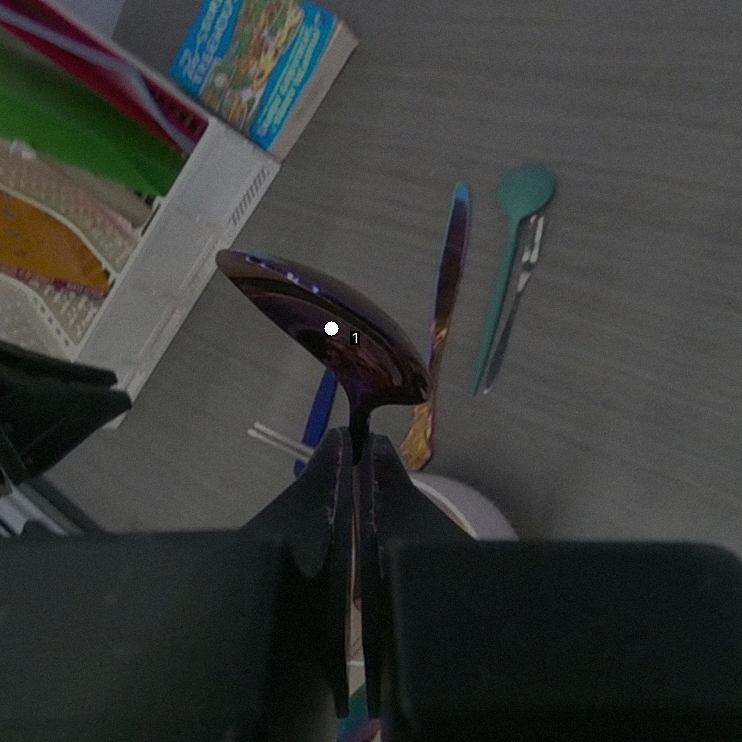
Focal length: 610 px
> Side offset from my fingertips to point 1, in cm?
Best guess: 0.5 cm left.
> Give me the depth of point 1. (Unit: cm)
About 12.1 cm from the camera.
